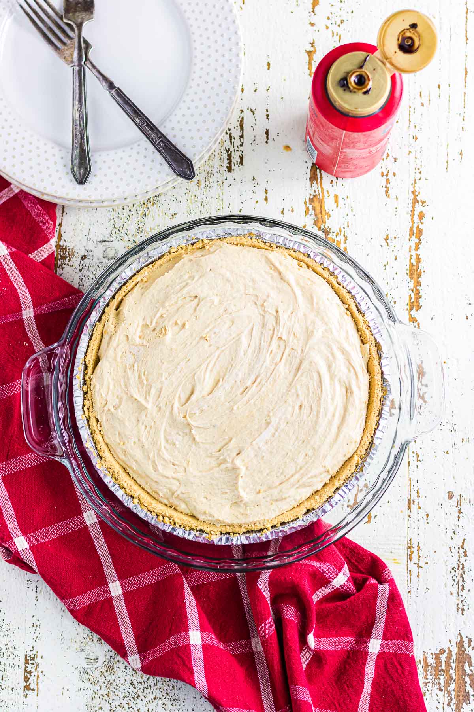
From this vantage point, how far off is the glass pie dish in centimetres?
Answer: Estimated at 64.8 cm.
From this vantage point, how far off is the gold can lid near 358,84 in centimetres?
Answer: Estimated at 57.4 cm.
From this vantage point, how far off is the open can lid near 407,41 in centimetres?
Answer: Estimated at 55.9 cm.
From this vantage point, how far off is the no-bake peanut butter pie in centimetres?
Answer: Estimated at 59.5 cm.
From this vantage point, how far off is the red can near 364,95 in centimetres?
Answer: Estimated at 57.4 cm.
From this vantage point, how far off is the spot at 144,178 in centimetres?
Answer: Estimated at 66.7 cm.
